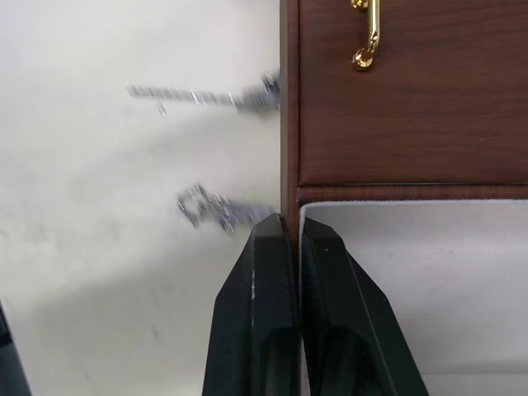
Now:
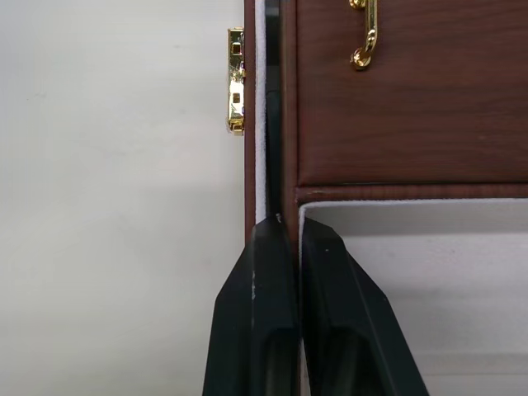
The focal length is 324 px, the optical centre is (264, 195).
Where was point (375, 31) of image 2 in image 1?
moved
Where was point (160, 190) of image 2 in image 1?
out of view
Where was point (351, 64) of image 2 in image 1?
moved
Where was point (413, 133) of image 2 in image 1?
moved
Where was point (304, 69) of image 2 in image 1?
moved
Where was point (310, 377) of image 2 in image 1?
on the gripper
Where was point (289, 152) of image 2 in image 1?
moved
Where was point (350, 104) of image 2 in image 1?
moved
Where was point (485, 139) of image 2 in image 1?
moved
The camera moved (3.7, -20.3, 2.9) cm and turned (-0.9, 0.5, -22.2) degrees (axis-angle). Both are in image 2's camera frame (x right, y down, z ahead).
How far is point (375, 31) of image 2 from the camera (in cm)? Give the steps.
Match in image 1: it moved, so can't triangulate
Depth by eye ≈ 8.4 cm
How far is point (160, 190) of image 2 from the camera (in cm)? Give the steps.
Match in image 1: out of view, so can't triangulate
Depth by eye ≈ 16.0 cm
